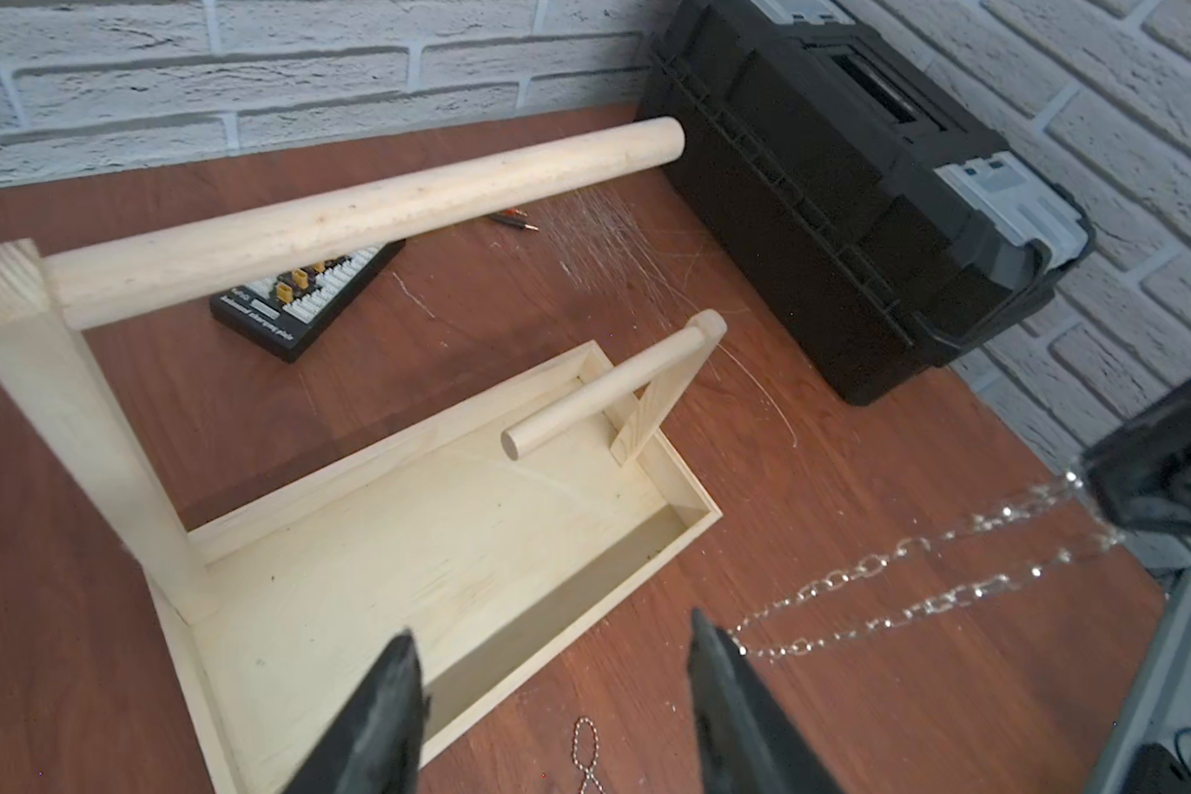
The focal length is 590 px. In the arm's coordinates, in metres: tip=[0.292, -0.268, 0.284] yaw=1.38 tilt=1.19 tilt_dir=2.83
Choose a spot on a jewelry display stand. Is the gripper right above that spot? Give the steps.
Jewelry display stand: pixel (481, 531)
Where the gripper would land: (415, 784)
Gap right in the picture ≈ 0.023 m
Gap up in the picture ≈ 0.123 m
Picture right, in the arm's axes = (cos(yaw), sin(yaw)) = (cos(1.38), sin(1.38)) = (0.190, 0.982)
Picture up, in the arm's axes = (-sin(yaw), cos(yaw)) = (-0.982, 0.190)
Move = gap right × picture right + gap up × picture up = 0.023 × (0.190, 0.982) + 0.123 × (-0.982, 0.190) = (-0.116, 0.046) m
New position = tip + move = (0.292, -0.268) + (-0.116, 0.046) = (0.176, -0.222) m
Length of the move = √((-0.116)² + 0.046²) = 0.125 m
Lined up (within 0.02 m)? 0.125 ≥ 0.02, so no
